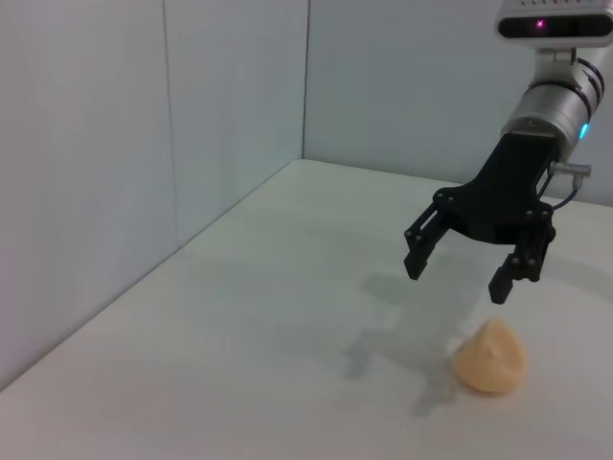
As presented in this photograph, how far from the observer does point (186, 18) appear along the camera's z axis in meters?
0.61

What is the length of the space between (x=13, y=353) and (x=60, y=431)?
0.09 m

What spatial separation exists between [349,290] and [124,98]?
29.1cm

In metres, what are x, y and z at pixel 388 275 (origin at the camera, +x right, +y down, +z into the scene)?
(0.098, 0.048, 0.647)

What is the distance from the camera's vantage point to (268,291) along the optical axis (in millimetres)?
605

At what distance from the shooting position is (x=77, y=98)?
18.96 inches

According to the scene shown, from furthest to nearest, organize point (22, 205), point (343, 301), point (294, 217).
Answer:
point (294, 217), point (343, 301), point (22, 205)

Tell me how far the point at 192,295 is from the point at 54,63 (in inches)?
9.87

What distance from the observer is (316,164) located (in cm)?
98.6

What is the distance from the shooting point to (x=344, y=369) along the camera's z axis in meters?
0.50

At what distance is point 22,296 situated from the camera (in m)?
0.47

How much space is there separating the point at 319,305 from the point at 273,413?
0.508ft

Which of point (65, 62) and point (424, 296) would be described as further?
point (424, 296)

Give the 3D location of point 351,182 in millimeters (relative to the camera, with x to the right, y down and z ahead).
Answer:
(80, -79, 915)

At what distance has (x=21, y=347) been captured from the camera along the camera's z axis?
47.7cm

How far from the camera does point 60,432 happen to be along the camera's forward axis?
1.392ft

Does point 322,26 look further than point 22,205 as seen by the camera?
Yes

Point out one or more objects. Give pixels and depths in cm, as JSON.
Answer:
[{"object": "pastry", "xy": [490, 356], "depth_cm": 49.8}]
